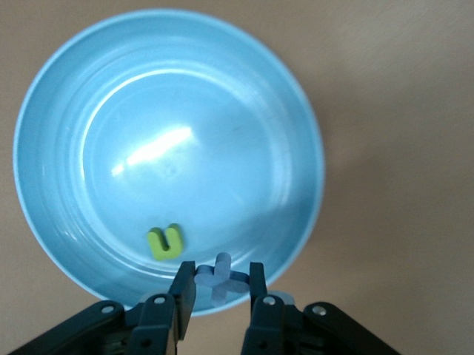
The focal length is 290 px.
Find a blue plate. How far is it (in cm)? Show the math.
Location: (161, 120)
Endpoints: (15, 179), (317, 127)
Span in pixels = √((317 − 15)² + (179 − 127)²) = 306 px
Real span ≈ 19.5 cm
Depth = focal length × real span ÷ span in pixels = 290 × 19.5 ÷ 306 = 18.5 cm
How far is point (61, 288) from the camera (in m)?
0.227
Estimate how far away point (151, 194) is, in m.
0.206
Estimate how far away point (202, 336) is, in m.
0.232
